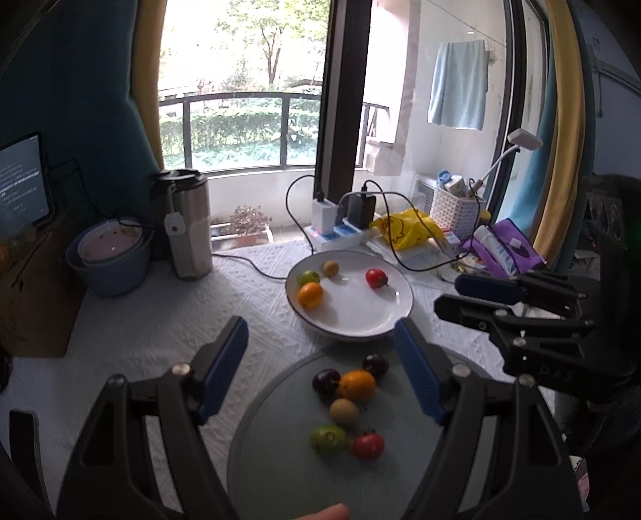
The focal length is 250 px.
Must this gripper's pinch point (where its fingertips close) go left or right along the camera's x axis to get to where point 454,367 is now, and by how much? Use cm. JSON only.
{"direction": "right", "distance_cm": 5.0}

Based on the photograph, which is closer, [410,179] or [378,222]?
[378,222]

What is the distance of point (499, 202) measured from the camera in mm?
874

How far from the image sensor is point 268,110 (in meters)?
1.585

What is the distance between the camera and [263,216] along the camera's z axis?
1.802 meters

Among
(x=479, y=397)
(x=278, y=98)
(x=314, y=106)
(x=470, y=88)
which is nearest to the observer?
(x=479, y=397)

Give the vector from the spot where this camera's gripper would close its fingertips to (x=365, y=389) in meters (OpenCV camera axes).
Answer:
(0.044, 0.088, 0.072)

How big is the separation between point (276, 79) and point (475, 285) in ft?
6.317

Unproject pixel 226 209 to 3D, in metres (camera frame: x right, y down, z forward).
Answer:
(-0.684, -0.359, 1.706)

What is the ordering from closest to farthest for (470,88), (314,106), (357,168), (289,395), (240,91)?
(289,395) < (470,88) < (240,91) < (314,106) < (357,168)

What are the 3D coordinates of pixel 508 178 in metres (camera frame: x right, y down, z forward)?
(0.858, -0.361, 0.816)

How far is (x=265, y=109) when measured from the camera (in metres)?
1.568

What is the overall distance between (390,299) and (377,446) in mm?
219

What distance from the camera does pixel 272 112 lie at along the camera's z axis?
1.608 m

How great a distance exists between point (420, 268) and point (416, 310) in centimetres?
11.5

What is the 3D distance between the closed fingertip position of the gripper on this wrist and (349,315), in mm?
194

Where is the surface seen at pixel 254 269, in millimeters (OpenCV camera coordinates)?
(-105, 18, 396)

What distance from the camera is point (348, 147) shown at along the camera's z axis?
0.484 meters

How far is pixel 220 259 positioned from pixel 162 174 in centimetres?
18.4

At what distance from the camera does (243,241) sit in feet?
5.361

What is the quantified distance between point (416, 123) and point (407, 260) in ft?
6.816

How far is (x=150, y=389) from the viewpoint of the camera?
0.063m

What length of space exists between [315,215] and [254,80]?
160.6 centimetres

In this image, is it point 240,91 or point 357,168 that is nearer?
point 240,91

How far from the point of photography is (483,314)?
0.395 feet

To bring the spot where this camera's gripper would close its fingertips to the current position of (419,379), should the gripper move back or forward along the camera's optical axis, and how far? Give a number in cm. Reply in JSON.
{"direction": "back", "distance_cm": 5.0}

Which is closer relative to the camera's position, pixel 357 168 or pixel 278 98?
pixel 278 98
